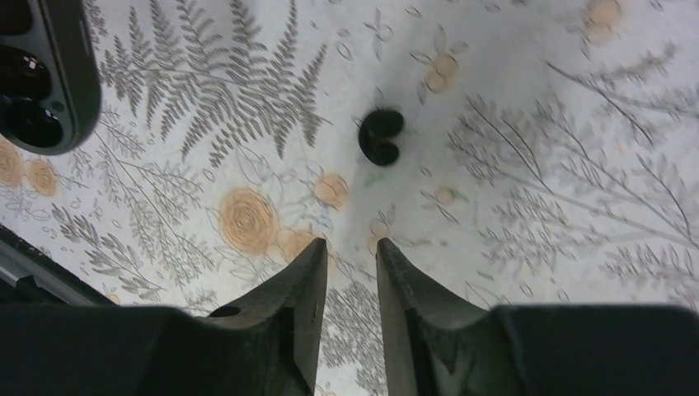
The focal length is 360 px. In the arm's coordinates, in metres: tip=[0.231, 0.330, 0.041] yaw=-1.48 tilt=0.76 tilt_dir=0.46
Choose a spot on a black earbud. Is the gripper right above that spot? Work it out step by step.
Black earbud: at (382, 124)
Where the gripper would land: (374, 225)
Offset right in the picture ≈ 0.007 m
Offset up in the picture ≈ 0.051 m
Picture right, in the arm's axes = (cos(yaw), sin(yaw)) = (cos(-1.48), sin(-1.48)) = (0.091, -0.996)
Picture up, in the arm's axes = (-sin(yaw), cos(yaw)) = (0.996, 0.091)
Move = offset right * picture right + offset up * picture up = 0.007 * (0.091, -0.996) + 0.051 * (0.996, 0.091) = (0.051, -0.002) m
New position = tip + move = (0.231, 0.330) + (0.051, -0.002) = (0.282, 0.328) m
Length of the move = sqrt(0.051^2 + (-0.002)^2) = 0.051 m
Lined up (within 0.02 m)? 0.051 >= 0.02, so no
